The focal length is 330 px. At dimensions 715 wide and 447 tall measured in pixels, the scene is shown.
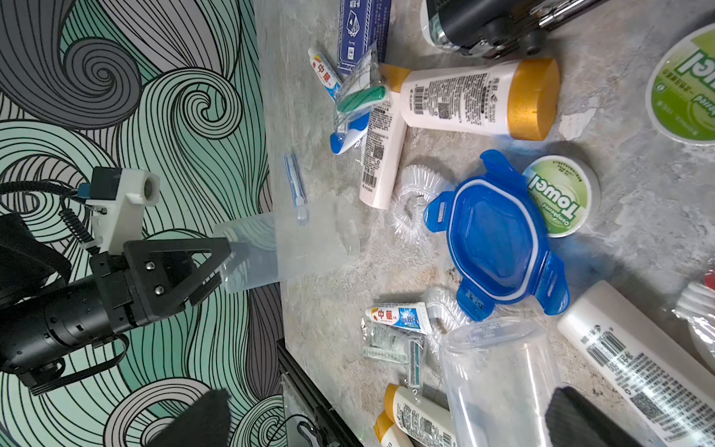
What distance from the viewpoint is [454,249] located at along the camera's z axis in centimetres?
25.7

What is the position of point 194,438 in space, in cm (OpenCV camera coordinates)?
(-4.1, 5.1, 8.6)

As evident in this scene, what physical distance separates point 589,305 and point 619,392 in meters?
0.041

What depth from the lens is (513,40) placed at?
18.2cm

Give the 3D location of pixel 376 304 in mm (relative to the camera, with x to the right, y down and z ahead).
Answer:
(23, 83, 360)

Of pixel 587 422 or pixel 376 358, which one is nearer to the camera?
pixel 587 422

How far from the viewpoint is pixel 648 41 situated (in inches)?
5.76

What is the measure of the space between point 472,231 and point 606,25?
0.141 m

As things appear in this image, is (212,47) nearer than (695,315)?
No

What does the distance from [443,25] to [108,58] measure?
0.589m

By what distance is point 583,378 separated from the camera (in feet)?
0.626

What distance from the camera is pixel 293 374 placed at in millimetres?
659

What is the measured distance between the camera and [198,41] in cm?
60.1

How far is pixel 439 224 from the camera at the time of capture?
265mm

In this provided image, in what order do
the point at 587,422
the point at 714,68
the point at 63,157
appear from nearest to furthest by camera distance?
the point at 587,422
the point at 714,68
the point at 63,157

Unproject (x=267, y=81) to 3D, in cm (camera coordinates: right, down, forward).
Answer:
(-15.5, -23.2, 58.6)

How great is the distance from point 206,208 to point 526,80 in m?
0.610

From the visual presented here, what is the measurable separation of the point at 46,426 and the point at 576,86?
826mm

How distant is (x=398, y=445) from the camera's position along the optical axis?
35.4 centimetres

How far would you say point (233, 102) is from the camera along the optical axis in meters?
0.645

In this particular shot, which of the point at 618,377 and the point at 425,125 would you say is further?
the point at 425,125

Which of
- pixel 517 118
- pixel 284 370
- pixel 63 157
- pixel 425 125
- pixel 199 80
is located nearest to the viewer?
pixel 517 118

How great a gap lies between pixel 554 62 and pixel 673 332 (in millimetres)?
144
